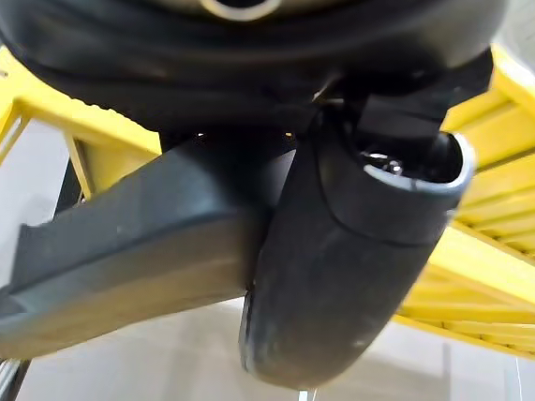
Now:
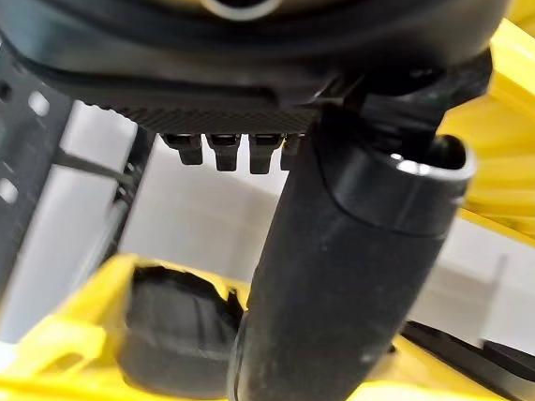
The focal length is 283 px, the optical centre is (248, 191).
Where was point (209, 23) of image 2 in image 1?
on the gripper
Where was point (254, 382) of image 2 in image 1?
on the gripper
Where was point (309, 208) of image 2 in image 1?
on the gripper
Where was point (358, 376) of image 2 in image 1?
on the gripper
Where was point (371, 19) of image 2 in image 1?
on the gripper
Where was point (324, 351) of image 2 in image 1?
on the gripper
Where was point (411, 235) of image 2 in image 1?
on the gripper
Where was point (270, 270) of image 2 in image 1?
on the gripper
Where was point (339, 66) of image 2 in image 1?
on the gripper
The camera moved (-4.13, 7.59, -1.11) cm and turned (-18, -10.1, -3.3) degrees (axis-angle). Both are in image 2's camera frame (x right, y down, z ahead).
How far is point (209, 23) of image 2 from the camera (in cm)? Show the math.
Same point in image 1: it moves with the camera, so can't triangulate
Depth: about 4.7 cm
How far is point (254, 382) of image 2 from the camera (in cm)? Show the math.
Same point in image 1: it moves with the camera, so can't triangulate
Depth: about 8.3 cm
